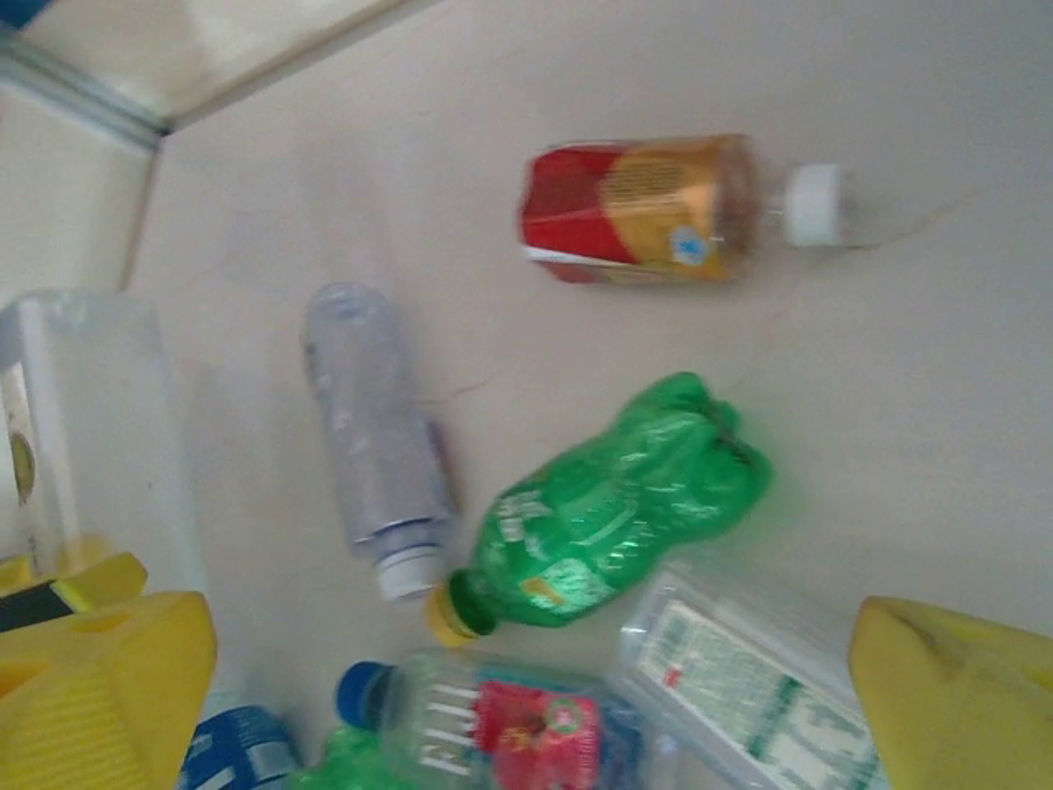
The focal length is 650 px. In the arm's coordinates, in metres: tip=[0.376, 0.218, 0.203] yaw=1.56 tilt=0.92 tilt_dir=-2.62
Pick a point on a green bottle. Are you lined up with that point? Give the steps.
Green bottle: at (616, 504)
Going straight down, the gripper lands at: (762, 605)
Error right in the image ~ -0.048 m
Error up in the image ~ 0.033 m
Image right, in the arm's axes = (cos(yaw), sin(yaw)) = (cos(1.56), sin(1.56)) = (0.011, 1.000)
Image up, in the arm's axes = (-sin(yaw), cos(yaw)) = (-1.000, 0.011)
Move = error right * image right + error up * image up = -0.048 * (0.011, 1.000) + 0.033 * (-1.000, 0.011) = (-0.034, -0.048) m
Goal = tip + move = (0.376, 0.218) + (-0.034, -0.048) = (0.342, 0.170) m
Length of the move = sqrt((-0.034)**2 + (-0.048)**2) = 0.059 m
Lined up (within 0.02 m)? 0.059 >= 0.02, so no
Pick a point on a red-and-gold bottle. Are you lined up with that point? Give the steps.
Red-and-gold bottle: at (634, 208)
Going straight down, the gripper lands at: (762, 605)
Error right in the image ~ -0.036 m
Error up in the image ~ 0.150 m
Image right, in the arm's axes = (cos(yaw), sin(yaw)) = (cos(1.56), sin(1.56)) = (0.011, 1.000)
Image up, in the arm's axes = (-sin(yaw), cos(yaw)) = (-1.000, 0.011)
Move = error right * image right + error up * image up = -0.036 * (0.011, 1.000) + 0.150 * (-1.000, 0.011) = (-0.150, -0.034) m
Goal = tip + move = (0.376, 0.218) + (-0.150, -0.034) = (0.226, 0.184) m
Length of the move = sqrt((-0.150)**2 + (-0.034)**2) = 0.154 m
Lined up (within 0.02 m)? 0.154 >= 0.02, so no
